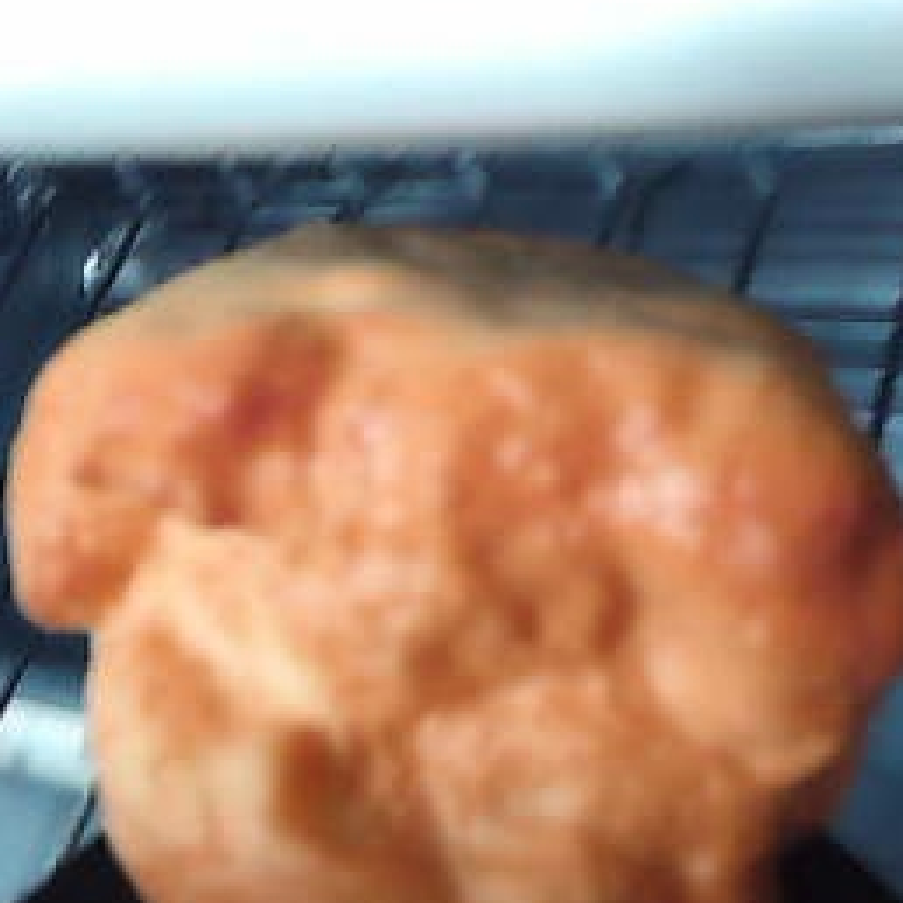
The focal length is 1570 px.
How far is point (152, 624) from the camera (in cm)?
7.9
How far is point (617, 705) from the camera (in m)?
0.08
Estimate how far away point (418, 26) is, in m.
0.07
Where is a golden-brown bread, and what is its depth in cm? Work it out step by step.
Position in the image: (484, 561)
Edges: (11, 470), (832, 810)
Apparent size = sqrt((832 - 11)**2 + (810 - 470)**2) = 889 px
Physical size ~ 4.5 cm
Distance from the camera = focal length * physical size / apparent size = 1570 * 4.5 / 889 = 7.9 cm
